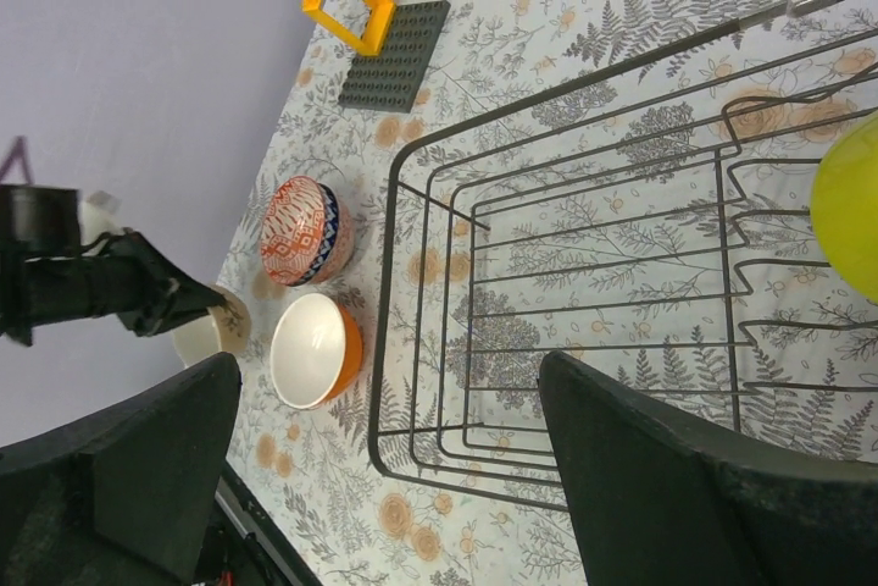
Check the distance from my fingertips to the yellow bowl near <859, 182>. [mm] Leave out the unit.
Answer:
240
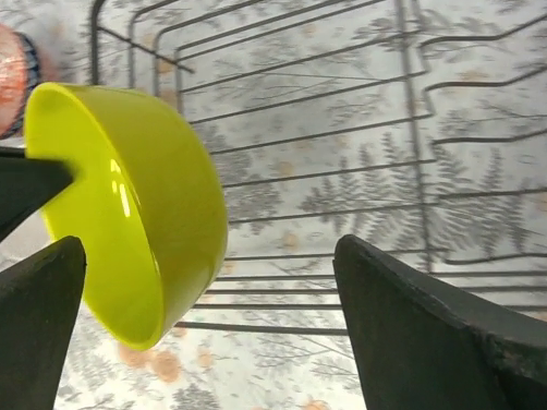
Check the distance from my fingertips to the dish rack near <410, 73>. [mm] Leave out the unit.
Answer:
270
